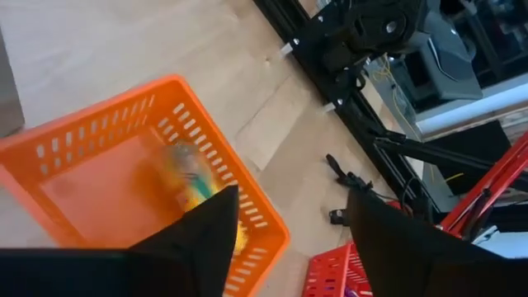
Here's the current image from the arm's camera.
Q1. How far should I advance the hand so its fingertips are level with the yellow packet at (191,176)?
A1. The yellow packet at (191,176): 10.8 centimetres.

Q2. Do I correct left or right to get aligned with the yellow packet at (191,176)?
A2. Left!

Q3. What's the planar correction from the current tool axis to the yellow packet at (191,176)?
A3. It's 7.3 centimetres left and 4.2 centimetres down in the gripper's frame.

